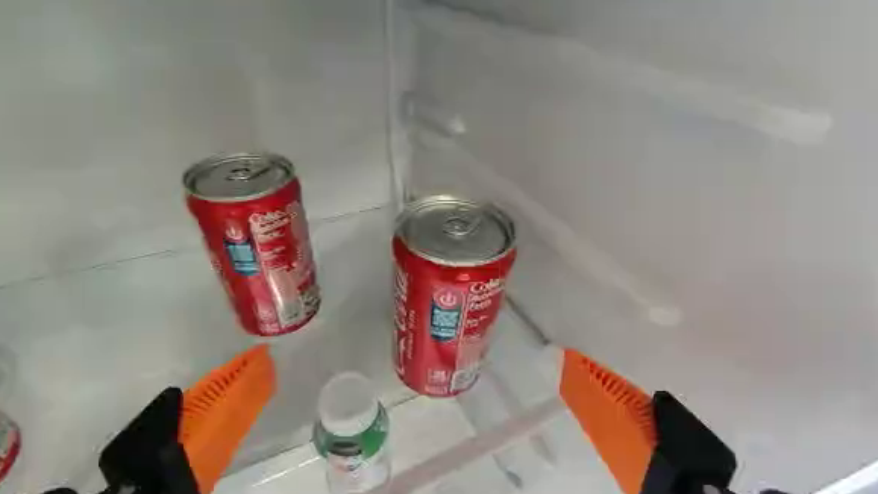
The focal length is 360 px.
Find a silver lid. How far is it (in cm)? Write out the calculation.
Location: (454, 231)
Edges: (396, 231), (514, 231)
Apparent size = 514 - 396 = 118 px
Physical size ≈ 5.3 cm
Distance = focal length × physical size / apparent size = 360 × 5.3 / 118 = 16.2 cm
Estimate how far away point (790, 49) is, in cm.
10.4
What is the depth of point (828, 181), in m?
0.105
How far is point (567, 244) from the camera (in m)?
0.207
